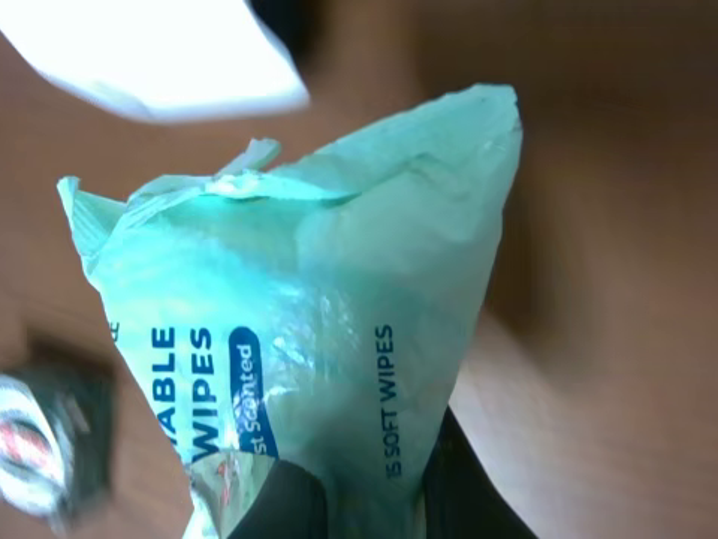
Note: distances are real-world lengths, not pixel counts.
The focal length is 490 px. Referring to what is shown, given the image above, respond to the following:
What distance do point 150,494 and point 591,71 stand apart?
0.255 m

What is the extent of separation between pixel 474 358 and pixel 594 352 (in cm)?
3.9

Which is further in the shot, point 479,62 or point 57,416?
point 57,416

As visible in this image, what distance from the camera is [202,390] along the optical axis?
7.9 cm

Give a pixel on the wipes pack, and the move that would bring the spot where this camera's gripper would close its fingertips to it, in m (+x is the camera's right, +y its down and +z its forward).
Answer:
(317,345), offset (-0.006, -0.023, -0.021)

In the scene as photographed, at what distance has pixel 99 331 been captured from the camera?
231 mm

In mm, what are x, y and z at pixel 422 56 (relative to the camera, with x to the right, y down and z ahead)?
(23, -76, 171)

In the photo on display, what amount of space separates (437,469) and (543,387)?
0.380 ft

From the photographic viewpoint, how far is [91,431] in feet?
0.718

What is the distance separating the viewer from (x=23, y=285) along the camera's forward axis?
0.246m

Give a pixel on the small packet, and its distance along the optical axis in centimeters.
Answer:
[33, 434], 21.5 centimeters

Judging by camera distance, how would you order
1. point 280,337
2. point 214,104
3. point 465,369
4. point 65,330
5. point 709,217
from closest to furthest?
point 280,337 < point 709,217 < point 465,369 < point 214,104 < point 65,330

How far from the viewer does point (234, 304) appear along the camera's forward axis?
0.258 feet

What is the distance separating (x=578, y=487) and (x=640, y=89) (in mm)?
133

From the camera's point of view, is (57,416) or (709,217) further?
(57,416)

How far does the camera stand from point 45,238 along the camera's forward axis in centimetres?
23.7

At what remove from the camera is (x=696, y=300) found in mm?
151

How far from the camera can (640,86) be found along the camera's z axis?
0.151 metres

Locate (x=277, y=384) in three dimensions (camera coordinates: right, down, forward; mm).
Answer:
(-13, 18, 75)
